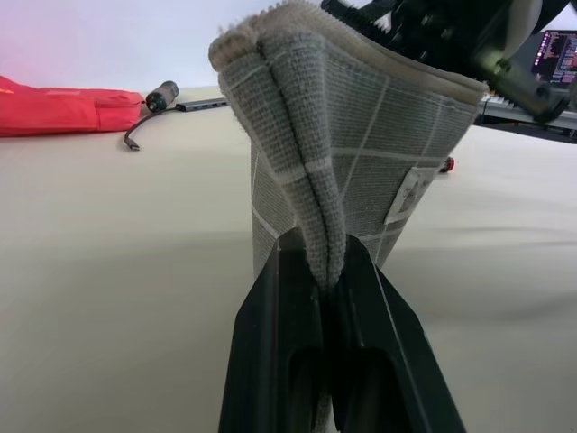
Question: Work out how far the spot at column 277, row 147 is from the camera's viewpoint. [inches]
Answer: 2.5 in

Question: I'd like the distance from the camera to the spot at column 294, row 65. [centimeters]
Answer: 6.1 cm

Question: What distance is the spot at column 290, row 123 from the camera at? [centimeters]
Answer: 6.4 cm

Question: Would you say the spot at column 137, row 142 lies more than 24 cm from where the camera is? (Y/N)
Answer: Y

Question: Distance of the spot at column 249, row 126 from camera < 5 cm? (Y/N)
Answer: N

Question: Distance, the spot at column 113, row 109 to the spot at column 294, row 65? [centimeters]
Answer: 44.1 cm

